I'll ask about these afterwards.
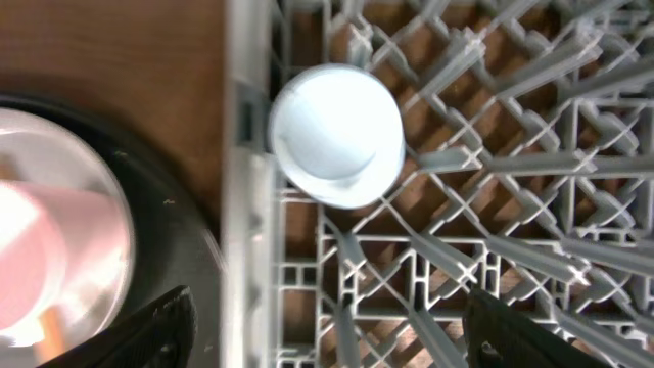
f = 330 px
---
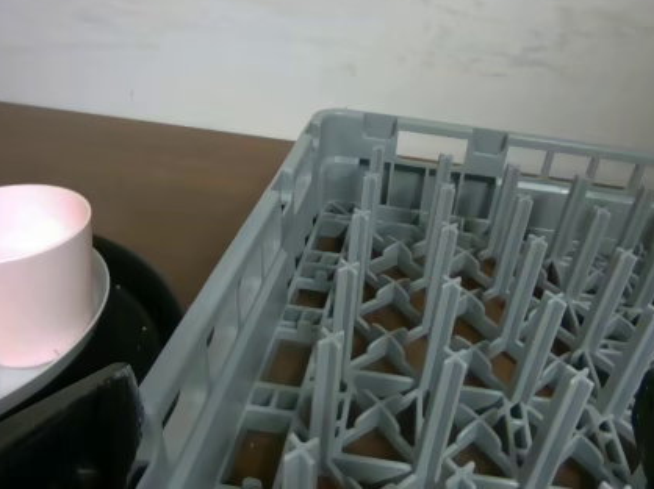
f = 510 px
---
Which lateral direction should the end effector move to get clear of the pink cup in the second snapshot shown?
Right.
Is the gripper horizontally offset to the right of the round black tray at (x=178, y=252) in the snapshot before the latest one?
Yes.
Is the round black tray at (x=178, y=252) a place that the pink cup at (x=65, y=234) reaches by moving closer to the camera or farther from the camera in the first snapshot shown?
Farther.
